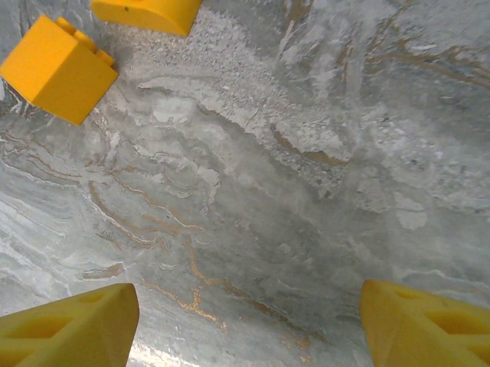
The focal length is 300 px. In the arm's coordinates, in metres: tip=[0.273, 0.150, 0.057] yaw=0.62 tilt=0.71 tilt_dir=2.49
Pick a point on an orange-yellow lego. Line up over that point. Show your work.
Orange-yellow lego: at (57, 68)
Spot straight below the gripper: (272, 283)
Offset right in the image ≈ -0.095 m
Offset up in the image ≈ 0.102 m
Image right, in the arm's axes = (cos(yaw), sin(yaw)) = (cos(0.62), sin(0.62)) = (0.814, 0.581)
Image up, in the arm's axes = (-sin(yaw), cos(yaw)) = (-0.581, 0.814)
Move = offset right · image right + offset up · image up = -0.095 · (0.814, 0.581) + 0.102 · (-0.581, 0.814) = (-0.137, 0.028) m
Goal = tip + move = (0.273, 0.150) + (-0.137, 0.028) = (0.136, 0.178) m
Length of the move = √((-0.137)² + 0.028²) = 0.140 m
Lined up to begin with (within 0.02 m)? 0.140 ≥ 0.02, so no
